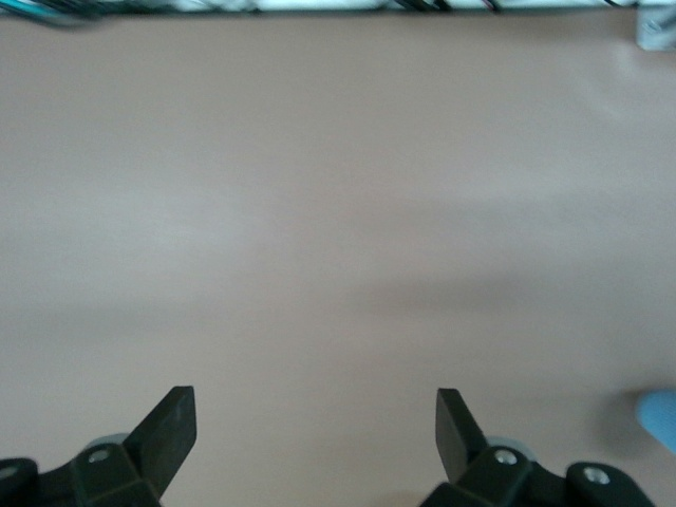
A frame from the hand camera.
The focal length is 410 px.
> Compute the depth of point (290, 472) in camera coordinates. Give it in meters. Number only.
0.468
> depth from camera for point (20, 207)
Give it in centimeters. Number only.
43.3
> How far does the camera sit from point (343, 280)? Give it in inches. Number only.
17.8
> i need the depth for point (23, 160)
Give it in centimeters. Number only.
42.9
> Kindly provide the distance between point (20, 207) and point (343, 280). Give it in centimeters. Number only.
35.4
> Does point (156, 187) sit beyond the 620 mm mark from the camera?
No.
